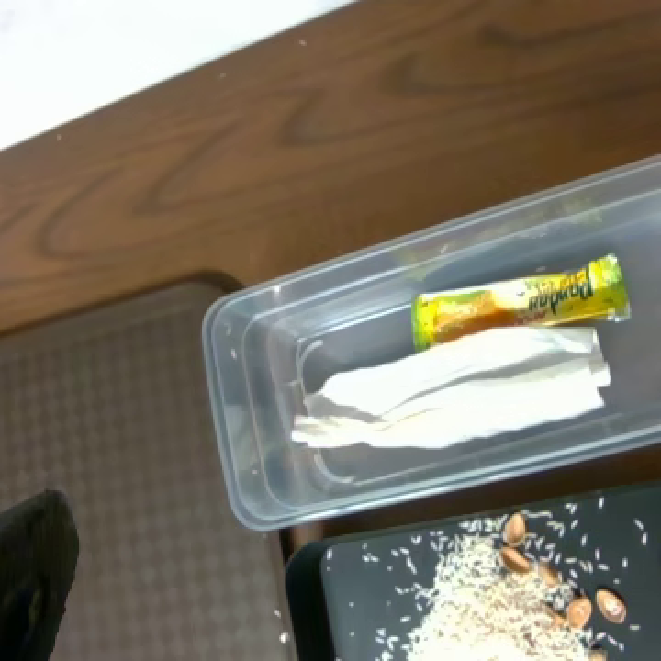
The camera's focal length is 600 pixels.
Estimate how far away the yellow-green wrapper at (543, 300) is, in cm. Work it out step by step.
Physical size ~ 13.0 cm
Endpoints: (414, 327), (622, 285)
Size in pixels = sqrt((622 - 414)**2 + (327 - 285)**2) = 212 px
Distance from the camera = focal length * physical size / size in pixels = 600 * 13.0 / 212 = 36.8 cm
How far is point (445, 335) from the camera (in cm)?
37.6
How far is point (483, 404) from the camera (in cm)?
36.3
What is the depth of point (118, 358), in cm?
47.3
